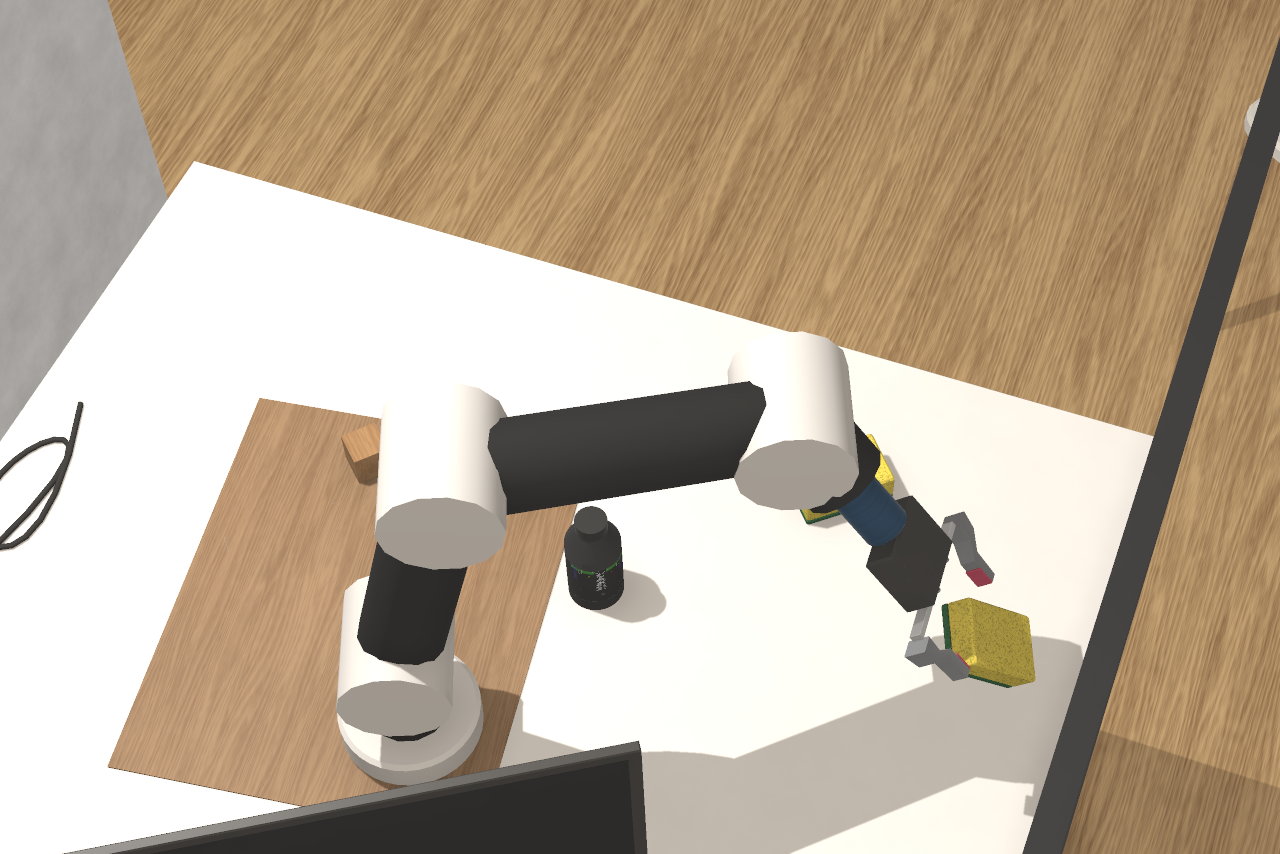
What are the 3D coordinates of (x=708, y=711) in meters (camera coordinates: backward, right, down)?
(-1.951, 0.062, 0.257)

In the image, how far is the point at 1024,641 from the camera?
73.28 inches

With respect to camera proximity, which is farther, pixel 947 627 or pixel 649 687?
pixel 649 687

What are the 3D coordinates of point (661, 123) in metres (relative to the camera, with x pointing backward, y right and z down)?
(-3.582, 0.036, -0.502)

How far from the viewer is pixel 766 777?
1.91 m

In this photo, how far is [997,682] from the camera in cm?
185.7

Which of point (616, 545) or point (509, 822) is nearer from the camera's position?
point (509, 822)

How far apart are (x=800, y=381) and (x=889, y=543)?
0.561 feet

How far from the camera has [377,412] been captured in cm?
216.0

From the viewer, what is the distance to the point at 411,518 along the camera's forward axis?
158.9 centimetres

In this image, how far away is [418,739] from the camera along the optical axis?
190.0cm

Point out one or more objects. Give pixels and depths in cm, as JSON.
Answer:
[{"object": "sponge", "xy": [990, 641], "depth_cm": 182.2}]

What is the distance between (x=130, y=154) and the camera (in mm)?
2359

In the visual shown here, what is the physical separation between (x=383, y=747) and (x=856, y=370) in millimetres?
621

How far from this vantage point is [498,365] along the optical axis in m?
2.19

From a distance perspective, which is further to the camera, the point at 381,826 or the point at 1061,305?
the point at 1061,305

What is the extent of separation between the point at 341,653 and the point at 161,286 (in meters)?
0.60

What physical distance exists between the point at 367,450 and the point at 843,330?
4.481 ft
